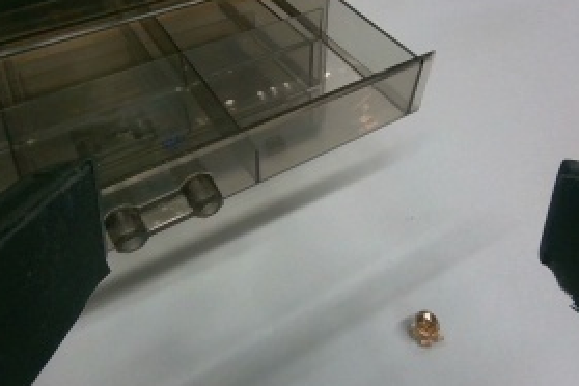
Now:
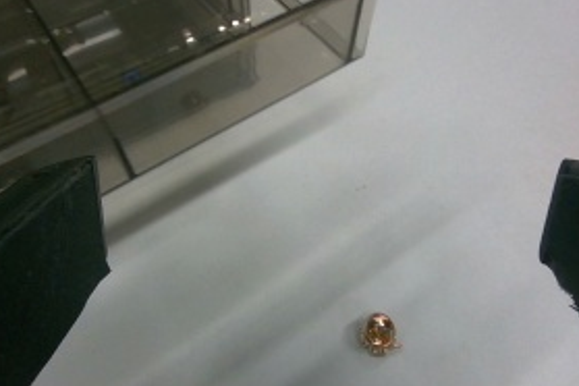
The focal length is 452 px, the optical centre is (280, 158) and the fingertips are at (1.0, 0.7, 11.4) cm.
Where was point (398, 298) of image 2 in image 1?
[441, 303]
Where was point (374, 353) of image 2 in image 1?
[422, 344]
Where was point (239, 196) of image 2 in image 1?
[310, 220]
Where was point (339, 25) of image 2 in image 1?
[402, 88]
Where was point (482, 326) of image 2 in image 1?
[510, 329]
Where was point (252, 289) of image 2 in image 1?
[322, 289]
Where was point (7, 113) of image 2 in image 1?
[151, 138]
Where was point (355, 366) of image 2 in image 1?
[407, 353]
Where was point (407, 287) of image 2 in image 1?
[449, 295]
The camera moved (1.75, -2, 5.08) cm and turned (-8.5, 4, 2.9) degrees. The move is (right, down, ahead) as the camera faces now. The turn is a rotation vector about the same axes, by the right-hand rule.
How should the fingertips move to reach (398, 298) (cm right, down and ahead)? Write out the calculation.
Match in image 1: (441, 303)
Lens distortion: small
With the camera's turn undone = (441, 303) rotated by (8.5, -4, -2.9) degrees = (407, 223)
Parallax in y = 223 - 298 = -75 px
Pixels from centre = 223 - 158 = 65 px
Depth = (focal length * move down - pixels from centre * move ahead) / parallax = (452 * (-2) - 65 * 5.08) / (-75) = (-904 - 330.2) / (-75) = -1234.2 / (-75) = 16.5 cm
Right of the camera = (x - centre x) * depth / focal length = (398 - 280) * 16.5 / 452 = 4.3 cm
Down from the camera = (y - centre y) * depth / focal length = (298 - 158) * 16.5 / 452 = 5.1 cm
Offset = (right, down, depth) - fingertips = (4.3, 5.1, 16.5) - (1.0, 0.7, 11.4) = (3.3, 4.4, 5.1) cm
Between the fingers? no
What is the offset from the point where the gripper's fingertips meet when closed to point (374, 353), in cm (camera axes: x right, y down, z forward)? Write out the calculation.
Match in image 1: (422, 344)
Lens distortion: small
With the camera's turn undone = (422, 344) rotated by (8.5, -4, -2.9) degrees = (389, 261)
Parallax in y = 261 - 353 = -92 px
Pixels from centre = 261 - 158 = 103 px
Depth = (focal length * move down - pixels from centre * move ahead) / parallax = (452 * (-2) - 103 * 5.08) / (-92) = (-904 - 523.24) / (-92) = -1427.24 / (-92) = 15.5 cm
Right of the camera = (x - centre x) * depth / focal length = (374 - 280) * 15.5 / 452 = 3.2 cm
Down from the camera = (y - centre y) * depth / focal length = (353 - 158) * 15.5 / 452 = 6.7 cm
Offset = (right, down, depth) - fingertips = (3.2, 6.7, 15.5) - (1.0, 0.7, 11.4) = (2.2, 6.0, 4.1) cm
Between the fingers? no
